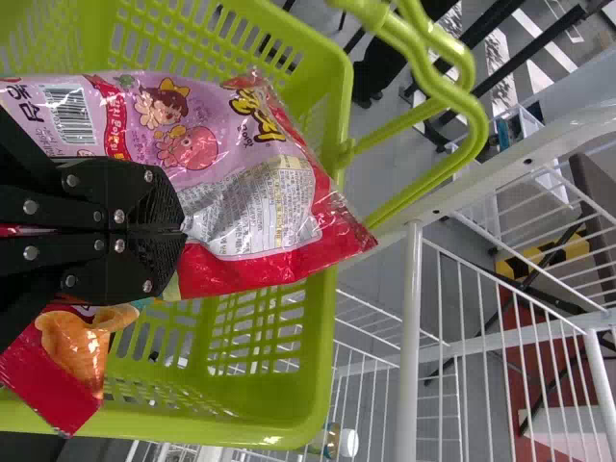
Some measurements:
Between the spot at pixel (x=450, y=119) and the spot at pixel (x=415, y=371), which is nearer the lens? Answer in a sentence. Comparing how far the spot at pixel (x=415, y=371) and the spot at pixel (x=450, y=119) are from the camera, the nearer is the spot at pixel (x=415, y=371).
Depth estimate for the spot at pixel (x=4, y=323), please. Answer in a sentence. The camera sees the spot at pixel (x=4, y=323) at a depth of 9.5 centimetres.
What distance separates the spot at pixel (x=10, y=337) from the camera? Answer in a sentence. In camera coordinates, the spot at pixel (x=10, y=337) has a depth of 9.8 centimetres.
does the spot at pixel (x=423, y=128) sit closer to the lens than the spot at pixel (x=400, y=61) does no
Where along the depth axis is the spot at pixel (x=497, y=179), counting from the camera? Answer in a sentence. Relative to the camera, the spot at pixel (x=497, y=179) sits at a depth of 25.6 centimetres.
